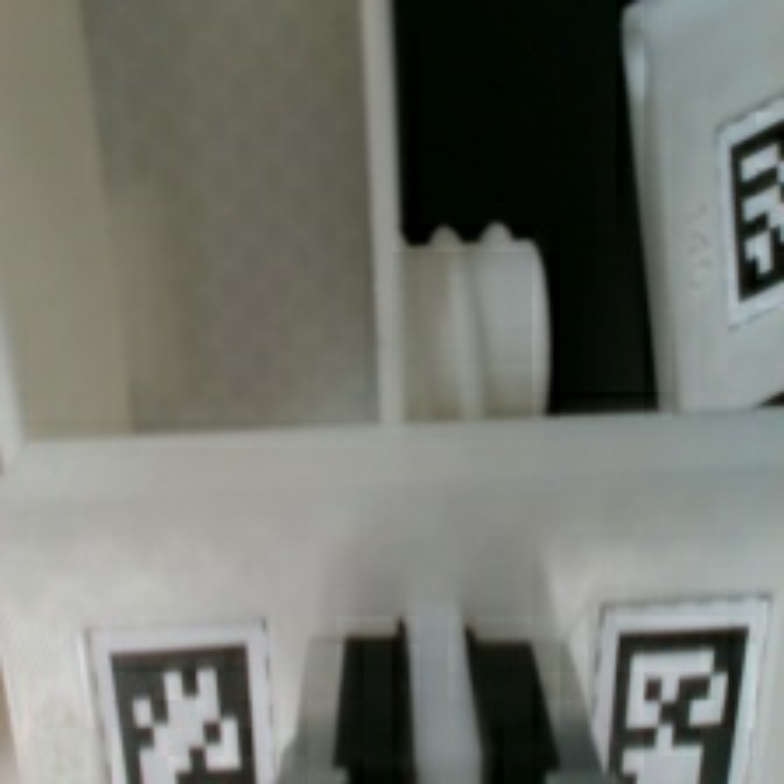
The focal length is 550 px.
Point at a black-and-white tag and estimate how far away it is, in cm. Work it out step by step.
Location: (176, 705)
Edge pixels: (98, 710), (266, 704)
Size in the image = √((266 − 98)² + (710 − 704)²) = 168 px
Real size ≈ 2.2 cm
Distance = focal length × real size ÷ size in the image = 550 × 2.2 ÷ 168 = 7.2 cm
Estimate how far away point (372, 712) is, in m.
0.067
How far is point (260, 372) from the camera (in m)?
0.130
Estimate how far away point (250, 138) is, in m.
0.120
